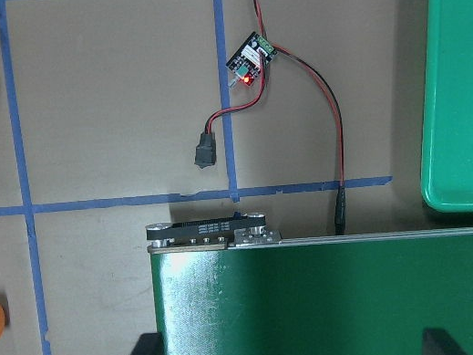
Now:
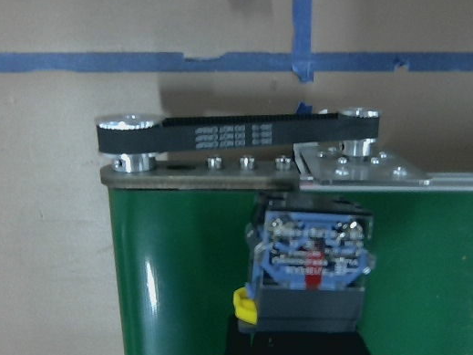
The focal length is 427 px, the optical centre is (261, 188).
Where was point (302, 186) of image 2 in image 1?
[229, 248]
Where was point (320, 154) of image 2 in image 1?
[243, 234]
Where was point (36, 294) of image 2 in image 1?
[107, 320]
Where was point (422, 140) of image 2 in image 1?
[295, 224]
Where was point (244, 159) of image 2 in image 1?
[205, 238]
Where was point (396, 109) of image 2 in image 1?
[280, 210]
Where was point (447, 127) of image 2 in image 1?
[306, 217]
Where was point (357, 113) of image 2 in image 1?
[254, 216]
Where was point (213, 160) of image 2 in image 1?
[192, 239]
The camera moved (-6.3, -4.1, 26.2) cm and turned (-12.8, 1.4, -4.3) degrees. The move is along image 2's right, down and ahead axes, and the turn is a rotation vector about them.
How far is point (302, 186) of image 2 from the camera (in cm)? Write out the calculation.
Same point in image 1: (229, 248)
Lens distortion: small
Without the rotation = (229, 248) rotated by (12.8, -1.4, 4.3) degrees = (218, 149)
Disparity in x = 218 − 302 = -84 px
Pixels from centre = 218 − 261 = -43 px
Depth = (focal length × move right − pixels from centre × move ahead) / disparity = (427 × (-6.3) − (-43) × 26.2) / (-84) = (-2690.1 − (-1126.6)) / (-84) = -1563.5 / (-84) = 18.6 cm
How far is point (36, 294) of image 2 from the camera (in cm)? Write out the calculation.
Same point in image 1: (107, 320)
Lens distortion: small
Without the rotation = (107, 320) rotated by (12.8, -1.4, 4.3) degrees = (96, 210)
Disparity in y = 210 − 294 = -84 px
Pixels from centre = 210 − 188 = 22 px
Depth = (focal length × move down − pixels from centre × move ahead) / disparity = (427 × (-4.1) − 22 × 26.2) / (-84) = (-1750.7 − 576.4) / (-84) = -2327.1 / (-84) = 27.7 cm
